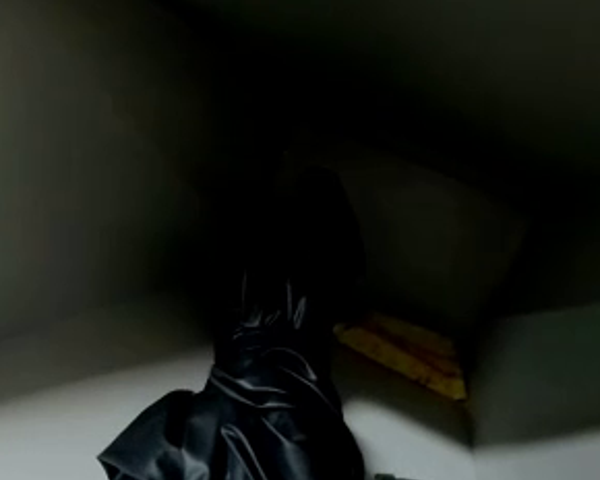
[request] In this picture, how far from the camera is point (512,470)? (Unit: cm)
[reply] 13.0 centimeters
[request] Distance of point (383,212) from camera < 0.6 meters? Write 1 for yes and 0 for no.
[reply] 1
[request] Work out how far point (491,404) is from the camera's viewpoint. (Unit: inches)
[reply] 7.8 inches
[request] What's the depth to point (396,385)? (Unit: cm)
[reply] 24.2 centimeters
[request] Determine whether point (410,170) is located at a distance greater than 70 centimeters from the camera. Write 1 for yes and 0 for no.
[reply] 0
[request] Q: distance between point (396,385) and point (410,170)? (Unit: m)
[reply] 0.225 meters
